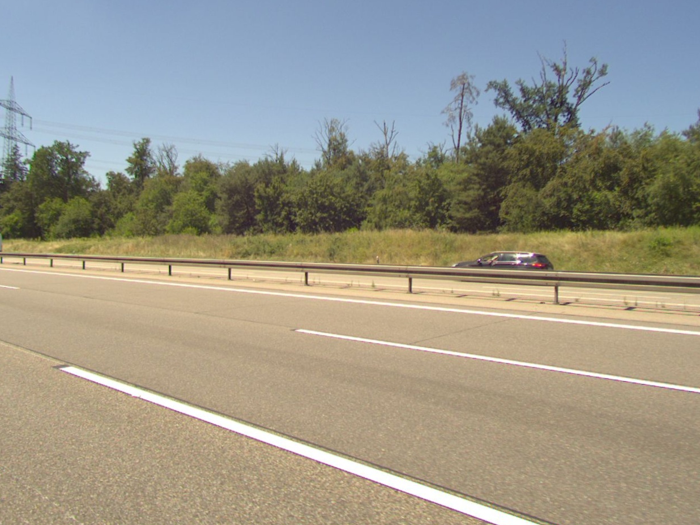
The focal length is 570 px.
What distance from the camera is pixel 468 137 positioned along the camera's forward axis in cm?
5777

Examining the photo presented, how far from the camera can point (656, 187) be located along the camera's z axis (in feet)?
148

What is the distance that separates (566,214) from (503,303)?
1504 inches

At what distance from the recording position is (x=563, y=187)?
157ft

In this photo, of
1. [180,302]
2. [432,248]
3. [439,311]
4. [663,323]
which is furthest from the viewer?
[432,248]

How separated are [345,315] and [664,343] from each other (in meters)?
5.12

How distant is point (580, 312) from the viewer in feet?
38.1

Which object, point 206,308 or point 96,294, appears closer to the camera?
point 206,308

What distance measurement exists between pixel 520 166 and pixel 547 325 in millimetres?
46323

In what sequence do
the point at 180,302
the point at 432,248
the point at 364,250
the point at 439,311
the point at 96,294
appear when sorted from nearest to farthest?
1. the point at 439,311
2. the point at 180,302
3. the point at 96,294
4. the point at 432,248
5. the point at 364,250

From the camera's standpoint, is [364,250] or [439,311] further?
[364,250]

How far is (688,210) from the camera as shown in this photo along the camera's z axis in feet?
151

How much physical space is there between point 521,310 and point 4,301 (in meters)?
11.9

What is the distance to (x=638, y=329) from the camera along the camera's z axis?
929cm

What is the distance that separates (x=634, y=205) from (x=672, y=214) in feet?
10.5

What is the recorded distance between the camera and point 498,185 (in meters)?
55.6

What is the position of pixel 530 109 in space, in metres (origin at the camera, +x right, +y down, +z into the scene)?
(21.23, -17.60, 67.90)

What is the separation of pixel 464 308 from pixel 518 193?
39.8m

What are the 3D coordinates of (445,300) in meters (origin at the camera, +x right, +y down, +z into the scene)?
(2.24, 0.86, 13.59)

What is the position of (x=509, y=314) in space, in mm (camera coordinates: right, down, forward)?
(3006, 949, 11093)

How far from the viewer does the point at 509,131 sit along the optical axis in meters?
54.6

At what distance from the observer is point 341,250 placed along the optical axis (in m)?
46.3
